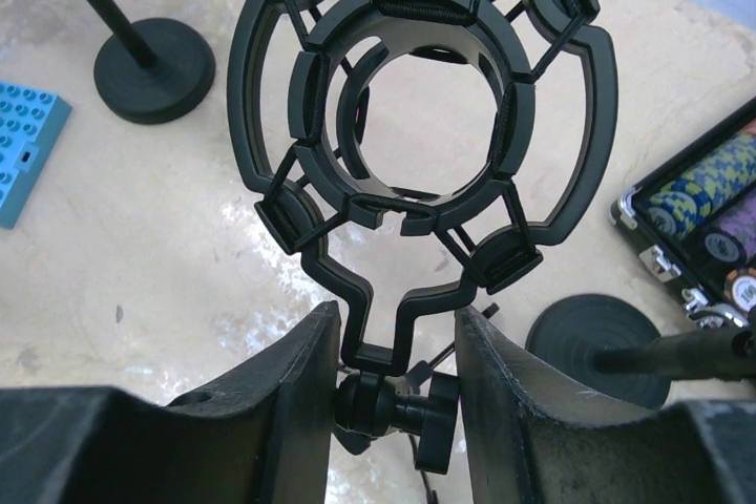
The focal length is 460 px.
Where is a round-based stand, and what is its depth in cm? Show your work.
Position in the image: (150, 93)
Edges: (105, 102), (205, 40)
Apparent span = sqrt((205 - 105)^2 + (102 - 40)^2) = 118 px
True span ≈ 10.8 cm
Distance from the camera = focal length * true span / apparent span = 460 * 10.8 / 118 = 42.1 cm
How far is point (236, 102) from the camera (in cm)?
11.6
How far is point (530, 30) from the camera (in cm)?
44.1
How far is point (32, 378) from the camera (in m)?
0.362
